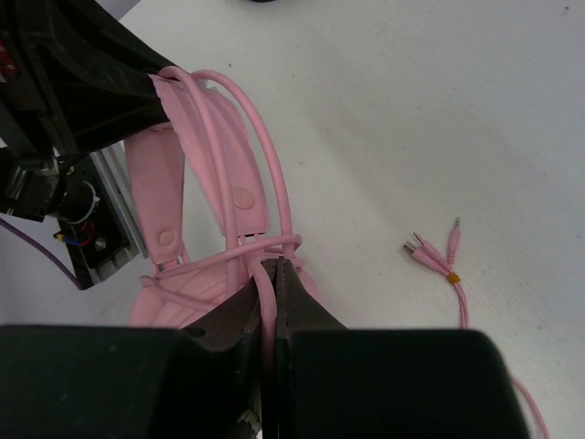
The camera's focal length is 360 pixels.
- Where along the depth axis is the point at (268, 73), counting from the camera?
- That's 491 mm.
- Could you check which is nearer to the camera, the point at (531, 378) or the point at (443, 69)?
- The nearer one is the point at (531, 378).
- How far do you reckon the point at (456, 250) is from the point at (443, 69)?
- Approximately 212 mm.
